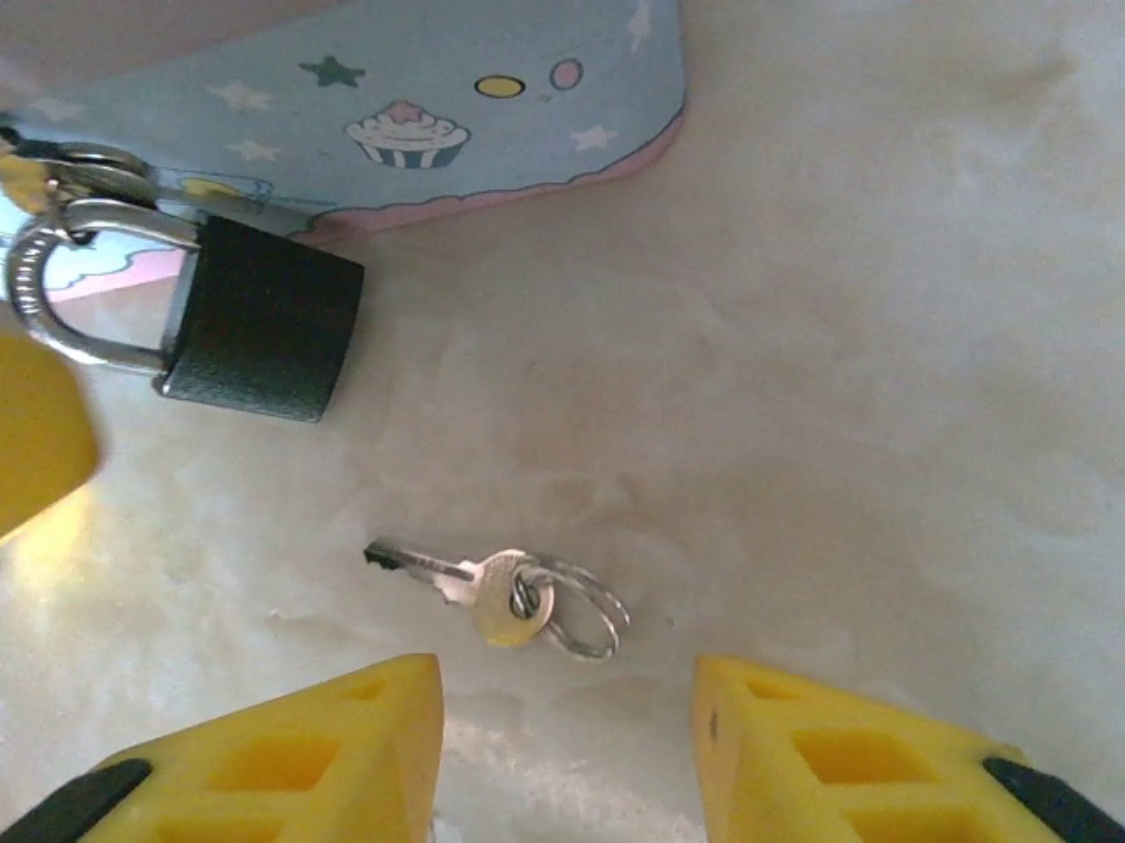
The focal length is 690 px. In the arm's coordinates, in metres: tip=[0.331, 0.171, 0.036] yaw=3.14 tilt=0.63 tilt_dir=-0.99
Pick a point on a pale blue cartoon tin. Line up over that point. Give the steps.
Pale blue cartoon tin: pixel (403, 104)
Going straight down, the gripper lands at: (623, 641)
Gap right in the picture ≈ -0.016 m
Gap up in the picture ≈ 0.076 m
Picture right, in the arm's axes = (cos(yaw), sin(yaw)) = (cos(3.14), sin(3.14)) = (-1.000, 0.002)
Picture up, in the arm's axes = (-sin(yaw), cos(yaw)) = (-0.002, -1.000)
Move = gap right × picture right + gap up × picture up = -0.016 × (-1.000, 0.002) + 0.076 × (-0.002, -1.000) = (0.016, -0.076) m
Goal = tip + move = (0.331, 0.171) + (0.016, -0.076) = (0.347, 0.095) m
Length of the move = √(0.016² + (-0.076)²) = 0.078 m
Lined up to begin with (within 0.02 m)? 0.078 ≥ 0.02, so no
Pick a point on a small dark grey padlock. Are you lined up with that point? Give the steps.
Small dark grey padlock: pixel (254, 336)
Going straight down, the gripper lands at: (623, 641)
Gap right in the picture ≈ -0.058 m
Gap up in the picture ≈ 0.052 m
Picture right, in the arm's axes = (cos(yaw), sin(yaw)) = (cos(3.14), sin(3.14)) = (-1.000, 0.002)
Picture up, in the arm's axes = (-sin(yaw), cos(yaw)) = (-0.002, -1.000)
Move = gap right × picture right + gap up × picture up = -0.058 × (-1.000, 0.002) + 0.052 × (-0.002, -1.000) = (0.058, -0.052) m
Goal = tip + move = (0.331, 0.171) + (0.058, -0.052) = (0.389, 0.119) m
Length of the move = √(0.058² + (-0.052)²) = 0.078 m
Lined up (within 0.02 m)? 0.078 ≥ 0.02, so no
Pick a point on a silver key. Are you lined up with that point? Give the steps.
Silver key: pixel (500, 589)
Going straight down, the gripper lands at: (623, 641)
Gap right in the picture ≈ -0.023 m
Gap up in the picture ≈ 0.007 m
Picture right, in the arm's axes = (cos(yaw), sin(yaw)) = (cos(3.14), sin(3.14)) = (-1.000, 0.002)
Picture up, in the arm's axes = (-sin(yaw), cos(yaw)) = (-0.002, -1.000)
Move = gap right × picture right + gap up × picture up = -0.023 × (-1.000, 0.002) + 0.007 × (-0.002, -1.000) = (0.023, -0.007) m
Goal = tip + move = (0.331, 0.171) + (0.023, -0.007) = (0.354, 0.164) m
Length of the move = √(0.023² + (-0.007)²) = 0.024 m
Lined up (within 0.02 m)? 0.024 ≥ 0.02, so no
